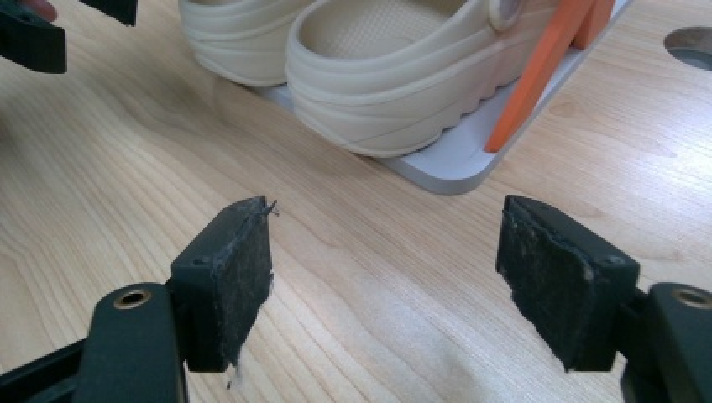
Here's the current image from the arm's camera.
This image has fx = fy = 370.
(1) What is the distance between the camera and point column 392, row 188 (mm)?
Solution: 191 mm.
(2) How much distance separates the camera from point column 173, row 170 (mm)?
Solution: 217 mm.
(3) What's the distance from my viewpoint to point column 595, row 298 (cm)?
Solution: 6.9 cm.
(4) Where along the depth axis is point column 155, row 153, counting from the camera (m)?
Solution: 0.227 m.
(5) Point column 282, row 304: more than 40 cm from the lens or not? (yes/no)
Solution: No.
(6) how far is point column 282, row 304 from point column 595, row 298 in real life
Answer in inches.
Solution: 4.8 in.
